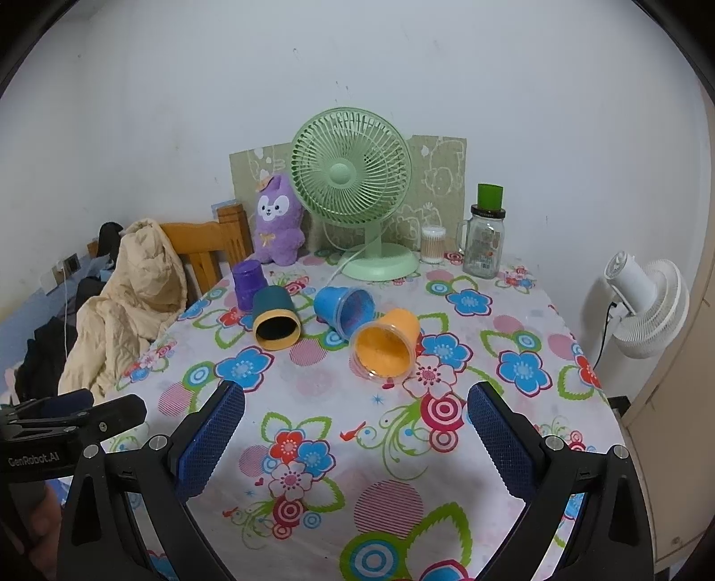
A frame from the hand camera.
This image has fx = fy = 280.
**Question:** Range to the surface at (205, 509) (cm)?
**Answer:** 17.8cm

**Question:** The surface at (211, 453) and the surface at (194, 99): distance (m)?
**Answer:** 0.874m

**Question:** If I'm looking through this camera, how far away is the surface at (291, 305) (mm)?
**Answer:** 395mm

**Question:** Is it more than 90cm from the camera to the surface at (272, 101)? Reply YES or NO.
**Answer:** NO

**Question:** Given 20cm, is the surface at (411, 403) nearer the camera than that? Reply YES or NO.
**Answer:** NO

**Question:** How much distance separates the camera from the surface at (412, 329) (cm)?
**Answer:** 32.0cm

